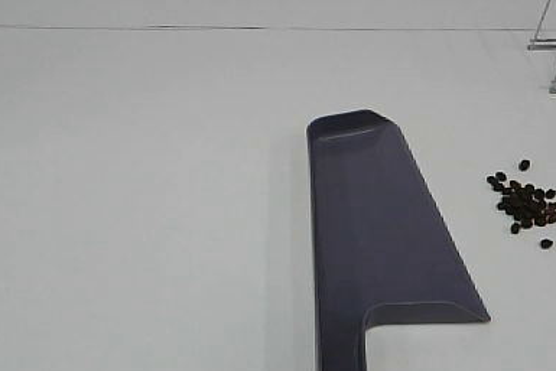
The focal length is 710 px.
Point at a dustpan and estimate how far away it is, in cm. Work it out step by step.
Pixel: (373, 260)
Endpoints: (315, 326), (490, 320)
Apparent size = sqrt((490 - 315)**2 + (326 - 320)**2) = 175 px
Physical size ~ 11.3 cm
Depth = focal length * physical size / apparent size = 710 * 11.3 / 175 = 45.8 cm
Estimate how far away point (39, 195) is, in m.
0.495
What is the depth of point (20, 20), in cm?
64.1
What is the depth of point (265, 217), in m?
0.504
